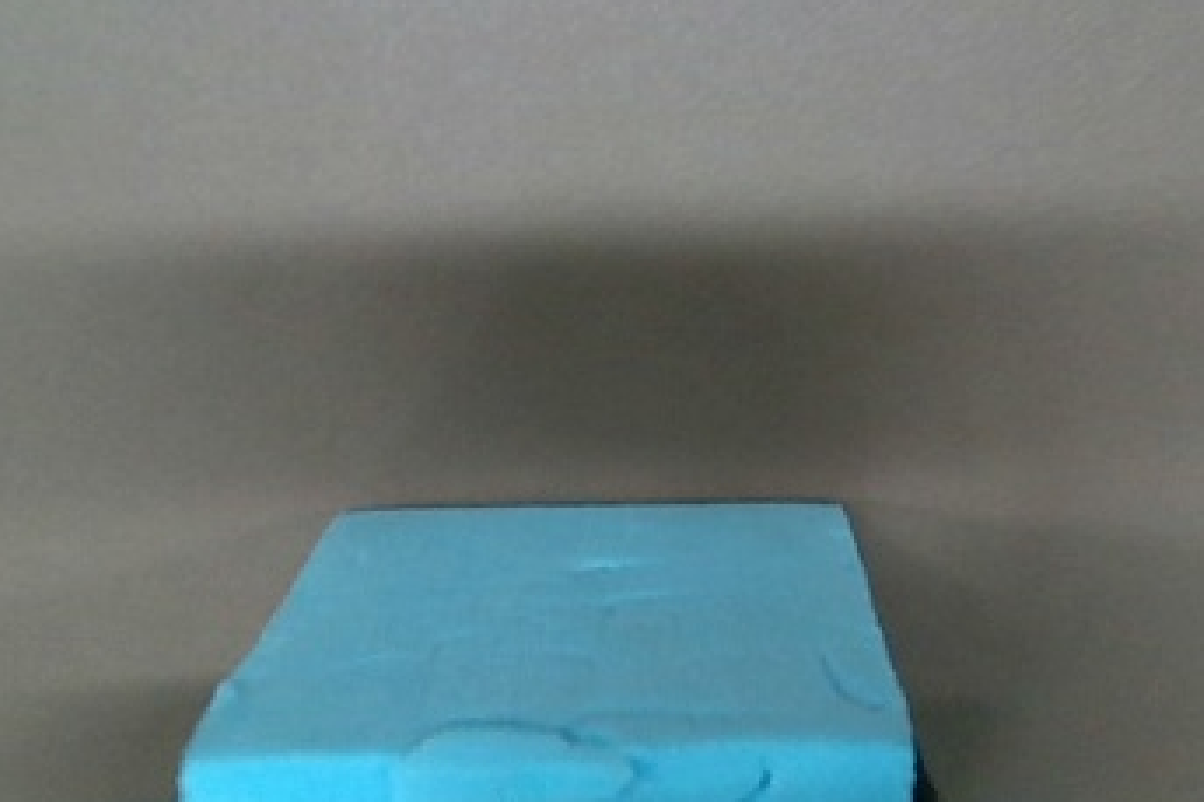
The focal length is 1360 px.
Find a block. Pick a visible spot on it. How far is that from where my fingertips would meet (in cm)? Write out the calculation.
Where the fingertips would meet: at (584, 731), depth ≈ 16.4 cm
Block: at (544, 772), depth ≈ 10.5 cm
Ahead = object depth - fingertip depth = 10.5 - 16.4 = -5.9 cm
Right of the fingertips ≈ 0.1 cm
Down from the fingertips ≈ -1.9 cm
Distance = sqrt(ahead^2 + right^2 + down^2) = sqrt((-5.9)^2 + 0.1^2 + (-1.9)^2) = 6.2 cm
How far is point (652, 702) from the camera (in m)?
0.112
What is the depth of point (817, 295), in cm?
15.9
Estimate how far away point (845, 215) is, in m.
0.158
